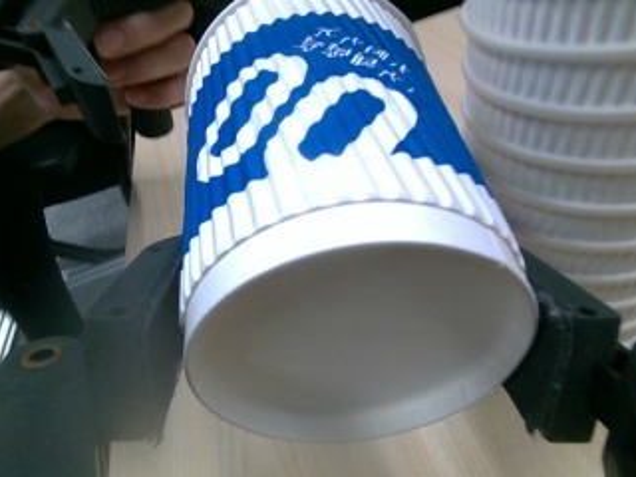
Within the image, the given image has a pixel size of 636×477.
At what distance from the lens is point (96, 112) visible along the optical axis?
0.128m

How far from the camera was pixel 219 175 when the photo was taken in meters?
0.069

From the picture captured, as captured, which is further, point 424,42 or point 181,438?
point 424,42

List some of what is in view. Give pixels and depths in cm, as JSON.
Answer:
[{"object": "cup", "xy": [362, 332], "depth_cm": 7.0}]

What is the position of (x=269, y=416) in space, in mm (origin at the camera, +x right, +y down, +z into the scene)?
(-9, 34, 81)

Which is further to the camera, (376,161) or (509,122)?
(509,122)

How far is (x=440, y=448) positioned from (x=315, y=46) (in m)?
0.158

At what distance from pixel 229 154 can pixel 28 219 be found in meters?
0.403

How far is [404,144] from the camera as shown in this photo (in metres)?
0.066

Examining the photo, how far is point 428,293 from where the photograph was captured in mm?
65

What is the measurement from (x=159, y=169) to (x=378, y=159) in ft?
1.192

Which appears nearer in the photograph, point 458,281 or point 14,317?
point 458,281

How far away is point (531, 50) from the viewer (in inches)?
4.20

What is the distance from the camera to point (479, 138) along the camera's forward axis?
0.139 m

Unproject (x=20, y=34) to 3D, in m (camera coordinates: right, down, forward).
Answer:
(-0.099, -0.068, 0.136)

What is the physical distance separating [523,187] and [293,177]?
97 millimetres

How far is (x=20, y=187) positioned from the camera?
14.02 inches

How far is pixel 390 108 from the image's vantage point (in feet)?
0.231
